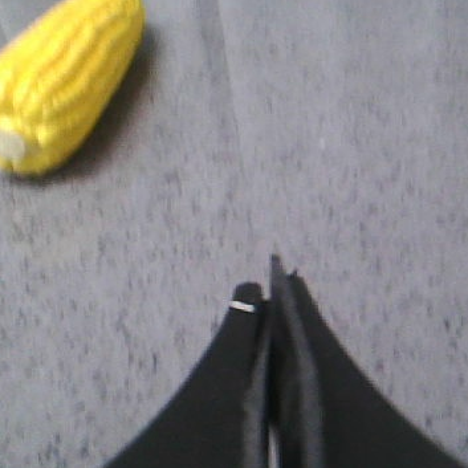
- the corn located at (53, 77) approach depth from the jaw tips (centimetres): 17.2
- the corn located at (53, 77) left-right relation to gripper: left
